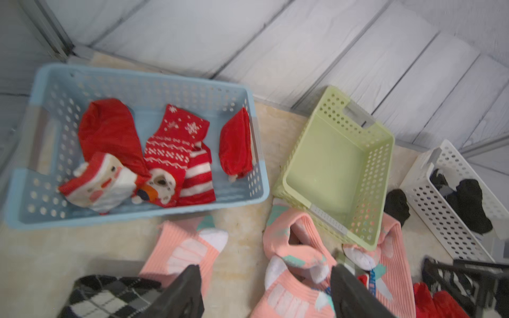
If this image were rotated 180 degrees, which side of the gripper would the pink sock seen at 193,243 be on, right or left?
right
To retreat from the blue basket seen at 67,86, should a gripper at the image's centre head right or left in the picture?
right
